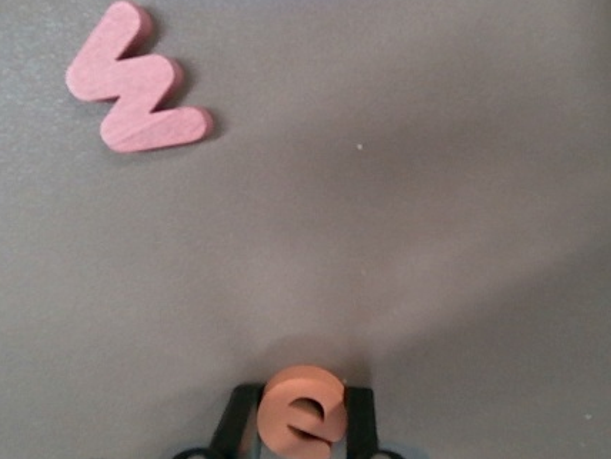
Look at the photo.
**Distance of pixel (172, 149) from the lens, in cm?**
That's 14.3cm.

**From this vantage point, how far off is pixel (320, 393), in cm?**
Approximately 14.9cm.

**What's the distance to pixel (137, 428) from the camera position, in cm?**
Its depth is about 16.1cm.

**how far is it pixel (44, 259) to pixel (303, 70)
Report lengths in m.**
That's roughly 0.084m.

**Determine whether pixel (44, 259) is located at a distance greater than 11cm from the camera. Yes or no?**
yes

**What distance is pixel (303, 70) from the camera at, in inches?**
Depth: 5.4in.

